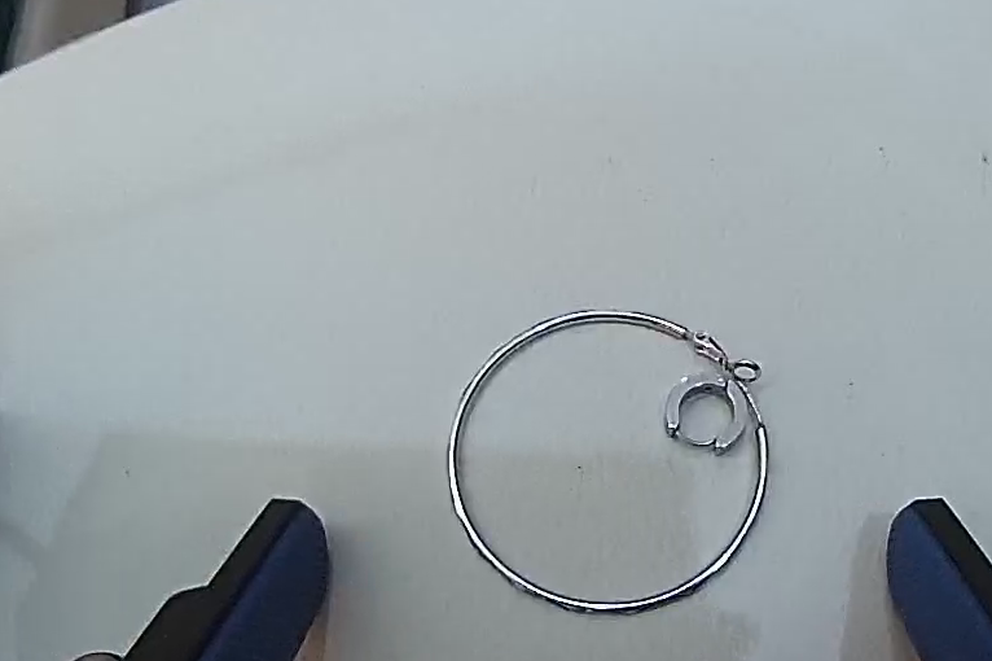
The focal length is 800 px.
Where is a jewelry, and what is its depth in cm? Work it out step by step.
Position in the image: (728, 385)
Edges: (447, 462), (768, 462)
Size in pixels = 768 - 447 = 321 px
True size ≈ 5.1 cm
Depth = focal length · true size / size in pixels = 800 · 5.1 / 321 = 12.7 cm
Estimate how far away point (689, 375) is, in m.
0.129
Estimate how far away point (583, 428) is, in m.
0.125
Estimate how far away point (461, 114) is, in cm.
15.8
